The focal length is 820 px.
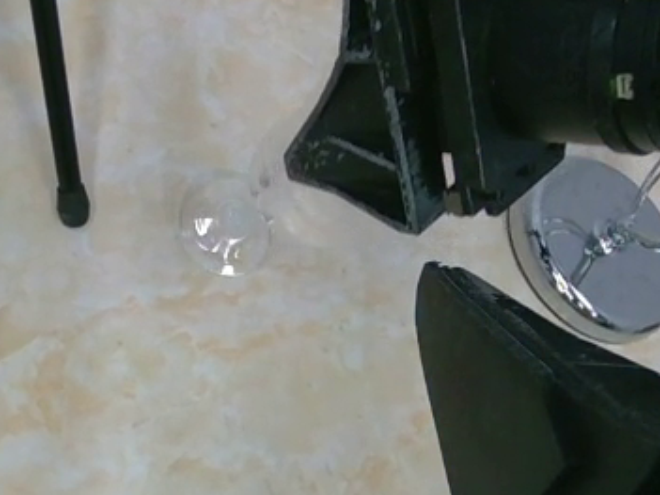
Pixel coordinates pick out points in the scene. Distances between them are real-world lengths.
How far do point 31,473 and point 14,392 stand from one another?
4.2 cm

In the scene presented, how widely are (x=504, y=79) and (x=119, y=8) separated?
0.369 metres

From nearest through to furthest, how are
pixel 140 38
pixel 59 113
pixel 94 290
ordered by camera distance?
pixel 59 113, pixel 94 290, pixel 140 38

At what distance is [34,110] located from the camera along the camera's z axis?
1.559 ft

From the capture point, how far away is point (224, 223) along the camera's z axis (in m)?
0.510

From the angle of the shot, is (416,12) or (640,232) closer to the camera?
(416,12)

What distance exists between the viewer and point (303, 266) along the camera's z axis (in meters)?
0.526

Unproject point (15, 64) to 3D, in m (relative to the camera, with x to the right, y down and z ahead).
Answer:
(-0.197, -0.114, 0.481)

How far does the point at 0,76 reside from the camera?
0.473 metres

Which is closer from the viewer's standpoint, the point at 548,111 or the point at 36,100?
the point at 548,111

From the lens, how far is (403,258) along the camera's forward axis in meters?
0.567

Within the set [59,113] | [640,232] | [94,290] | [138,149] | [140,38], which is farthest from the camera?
[640,232]

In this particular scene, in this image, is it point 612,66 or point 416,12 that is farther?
point 416,12

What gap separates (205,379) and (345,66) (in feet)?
0.793

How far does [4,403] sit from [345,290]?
0.224 meters

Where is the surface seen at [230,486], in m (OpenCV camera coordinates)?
(-0.056, 0.129, 0.449)

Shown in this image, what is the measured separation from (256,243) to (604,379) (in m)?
0.424

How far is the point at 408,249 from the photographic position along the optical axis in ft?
1.878

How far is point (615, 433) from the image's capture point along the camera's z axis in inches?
3.32

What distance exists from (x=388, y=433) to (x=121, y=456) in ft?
0.544

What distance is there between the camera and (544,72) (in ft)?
0.773

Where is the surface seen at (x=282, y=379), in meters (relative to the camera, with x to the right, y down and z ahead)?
(-0.030, 0.077, 0.488)

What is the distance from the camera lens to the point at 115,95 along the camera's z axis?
506 mm
